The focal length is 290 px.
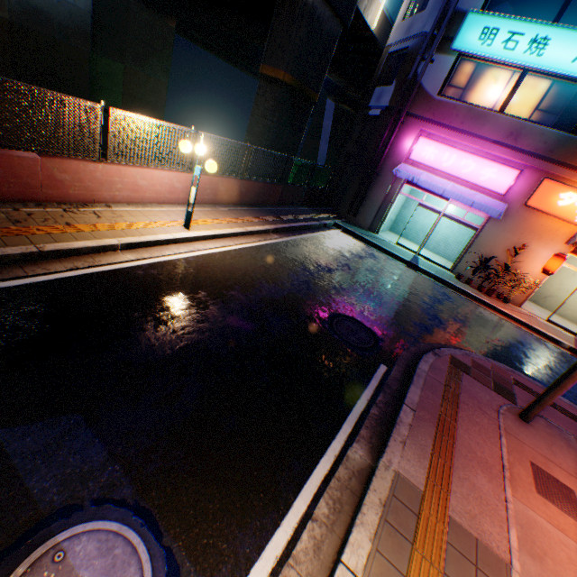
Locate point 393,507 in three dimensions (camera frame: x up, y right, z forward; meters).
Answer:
(-2.55, 1.23, 3.37)

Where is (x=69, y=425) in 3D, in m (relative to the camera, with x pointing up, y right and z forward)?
(-1.48, -2.35, 3.10)

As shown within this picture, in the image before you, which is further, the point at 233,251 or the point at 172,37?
the point at 172,37

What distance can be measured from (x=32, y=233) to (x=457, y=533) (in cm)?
803

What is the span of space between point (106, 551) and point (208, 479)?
98 cm

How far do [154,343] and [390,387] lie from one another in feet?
14.1

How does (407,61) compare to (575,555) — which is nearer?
(575,555)

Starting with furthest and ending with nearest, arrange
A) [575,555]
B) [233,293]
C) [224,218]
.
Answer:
[224,218]
[233,293]
[575,555]

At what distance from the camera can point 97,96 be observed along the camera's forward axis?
17078 millimetres

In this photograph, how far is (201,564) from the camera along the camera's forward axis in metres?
2.54

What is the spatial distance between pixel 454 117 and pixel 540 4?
14.7 feet

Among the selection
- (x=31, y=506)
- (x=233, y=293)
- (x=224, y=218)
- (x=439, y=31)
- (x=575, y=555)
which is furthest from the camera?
(x=439, y=31)

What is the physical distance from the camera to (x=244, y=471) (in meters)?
3.34

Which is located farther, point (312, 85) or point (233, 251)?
point (312, 85)

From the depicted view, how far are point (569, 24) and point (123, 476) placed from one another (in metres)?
18.9

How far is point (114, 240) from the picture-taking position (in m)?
6.14

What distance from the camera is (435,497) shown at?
12.0 ft

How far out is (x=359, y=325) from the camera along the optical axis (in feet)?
23.5

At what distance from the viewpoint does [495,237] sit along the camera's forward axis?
13.3m

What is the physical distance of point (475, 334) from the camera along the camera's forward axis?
943 cm

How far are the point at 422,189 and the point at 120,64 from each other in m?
18.8

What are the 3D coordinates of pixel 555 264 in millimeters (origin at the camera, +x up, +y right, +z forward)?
(978, 10945, 11812)

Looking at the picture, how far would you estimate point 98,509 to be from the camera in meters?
2.62
